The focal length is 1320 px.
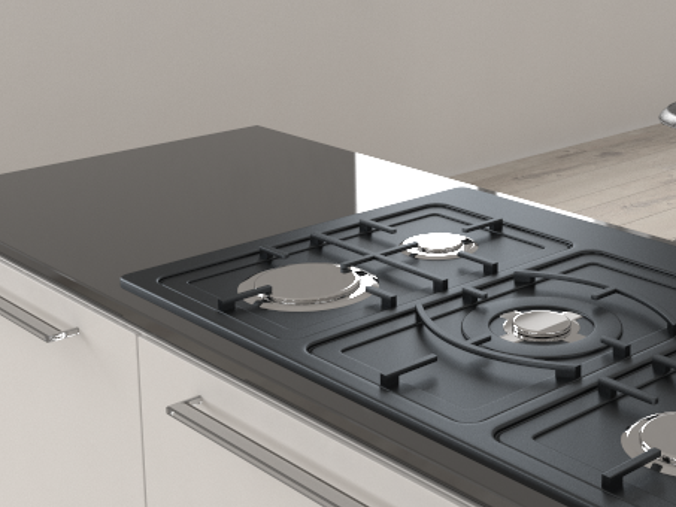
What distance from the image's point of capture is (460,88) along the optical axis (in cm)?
517

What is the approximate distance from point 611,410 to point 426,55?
13.1 ft

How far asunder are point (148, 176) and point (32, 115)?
2297 millimetres

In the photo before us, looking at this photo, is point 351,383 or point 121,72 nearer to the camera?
point 351,383

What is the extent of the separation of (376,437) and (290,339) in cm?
22

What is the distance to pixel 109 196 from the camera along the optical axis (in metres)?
1.83

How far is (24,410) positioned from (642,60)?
15.2ft

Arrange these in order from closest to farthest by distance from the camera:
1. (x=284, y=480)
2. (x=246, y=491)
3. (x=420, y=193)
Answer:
(x=284, y=480) → (x=246, y=491) → (x=420, y=193)

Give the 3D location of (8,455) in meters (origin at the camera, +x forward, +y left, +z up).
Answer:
(1.74, 0.40, -0.24)

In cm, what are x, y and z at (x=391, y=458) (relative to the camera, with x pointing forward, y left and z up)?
(111, -5, -17)

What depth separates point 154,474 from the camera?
4.71 feet

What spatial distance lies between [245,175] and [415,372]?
0.74 meters

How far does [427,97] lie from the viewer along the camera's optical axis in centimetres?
507

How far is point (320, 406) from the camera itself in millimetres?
1181

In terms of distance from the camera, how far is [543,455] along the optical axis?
1.06 meters

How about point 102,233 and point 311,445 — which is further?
point 102,233

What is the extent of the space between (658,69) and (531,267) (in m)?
4.70

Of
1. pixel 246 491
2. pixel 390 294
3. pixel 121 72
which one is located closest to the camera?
pixel 246 491

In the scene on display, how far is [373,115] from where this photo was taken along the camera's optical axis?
16.2 feet

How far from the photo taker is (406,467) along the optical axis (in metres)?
1.11

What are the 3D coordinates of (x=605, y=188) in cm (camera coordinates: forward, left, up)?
(497, -101, 24)

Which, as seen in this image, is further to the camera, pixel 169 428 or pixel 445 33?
pixel 445 33

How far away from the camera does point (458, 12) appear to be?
5070 millimetres
